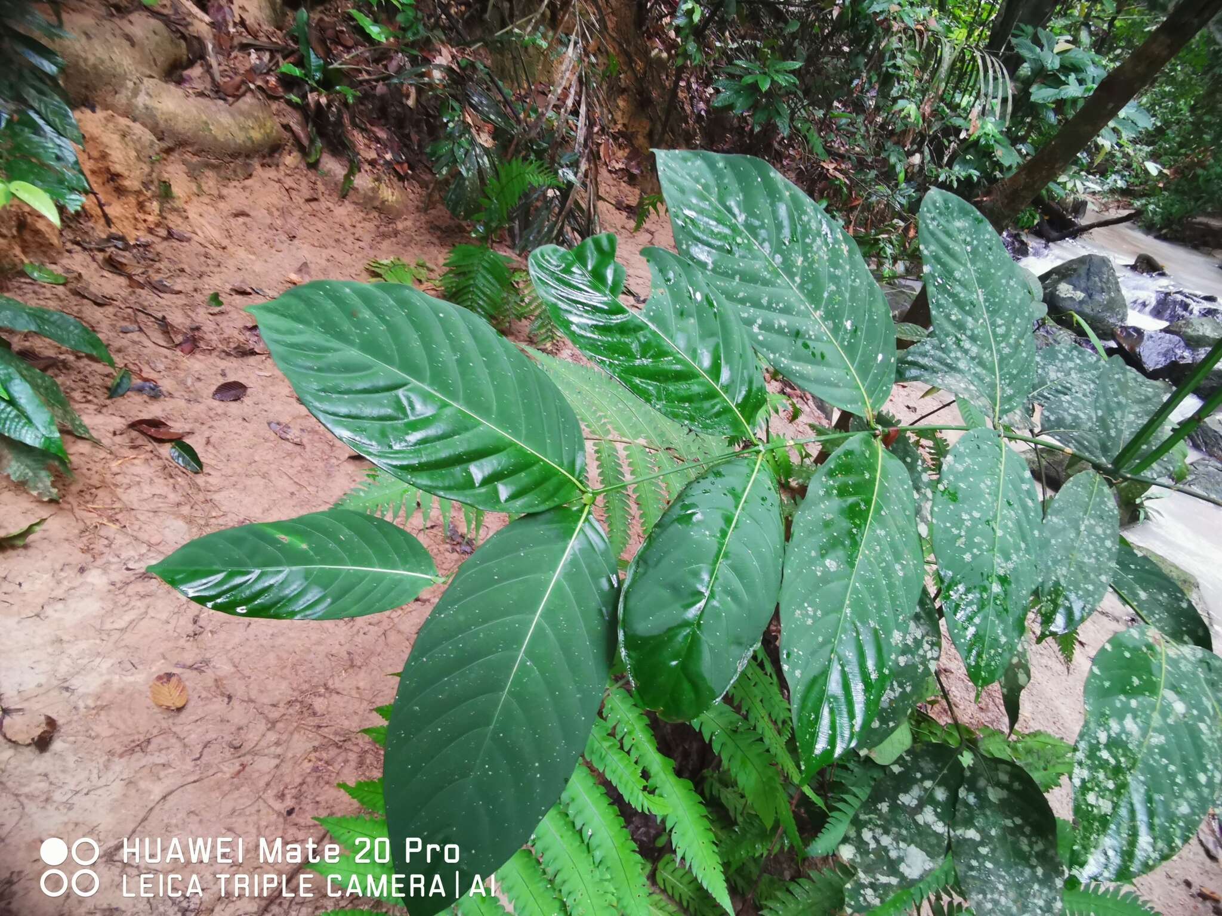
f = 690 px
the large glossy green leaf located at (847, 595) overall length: 17.2 centimeters.
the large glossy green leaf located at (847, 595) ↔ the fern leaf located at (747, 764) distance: 31.9 centimeters.
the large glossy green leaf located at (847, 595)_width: 6.9 centimeters.
